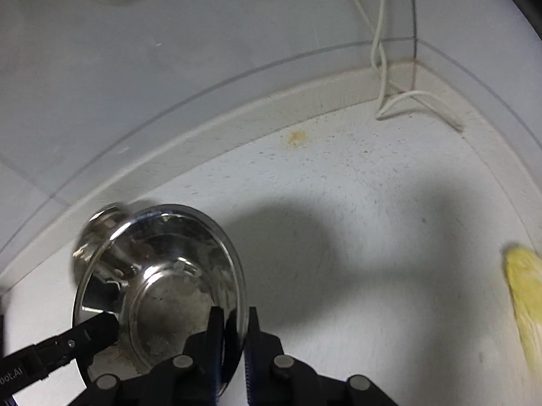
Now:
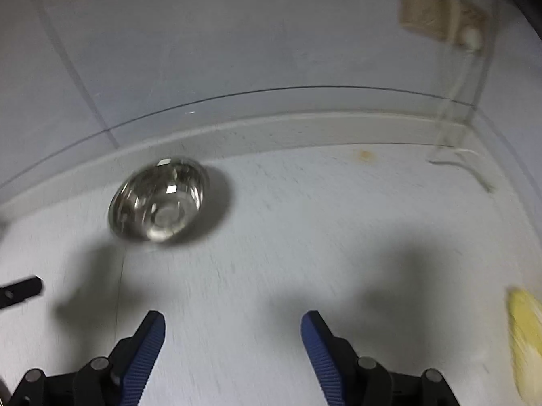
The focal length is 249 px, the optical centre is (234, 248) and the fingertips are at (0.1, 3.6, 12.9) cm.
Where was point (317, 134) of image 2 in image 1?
[236, 135]
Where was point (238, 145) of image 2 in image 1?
[165, 172]
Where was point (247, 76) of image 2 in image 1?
[142, 108]
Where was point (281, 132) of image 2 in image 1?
[198, 146]
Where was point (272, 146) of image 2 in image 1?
[196, 162]
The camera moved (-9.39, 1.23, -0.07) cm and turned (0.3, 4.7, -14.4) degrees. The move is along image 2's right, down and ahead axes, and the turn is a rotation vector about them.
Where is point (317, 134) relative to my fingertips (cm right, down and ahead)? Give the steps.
Same point in image 1: (236, 135)
Lens distortion: too large to triangulate
Depth by eye ≈ 28.6 cm
Right of the camera ≈ 10.8 cm
Down from the camera ≈ -14.8 cm
Offset = (right, down, depth) - fingertips = (10.8, -14.8, 28.6) - (0.1, 3.6, 12.9) = (10.7, -18.4, 15.7) cm
Between the fingers? no
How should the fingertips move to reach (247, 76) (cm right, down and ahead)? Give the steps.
Same point in image 1: (142, 108)
Lens distortion: too large to triangulate
Depth by eye ≈ 22.4 cm
Right of the camera ≈ 1.4 cm
Down from the camera ≈ -18.9 cm
Offset = (right, down, depth) - fingertips = (1.4, -18.9, 22.4) - (0.1, 3.6, 12.9) = (1.3, -22.5, 9.5) cm
Between the fingers? no
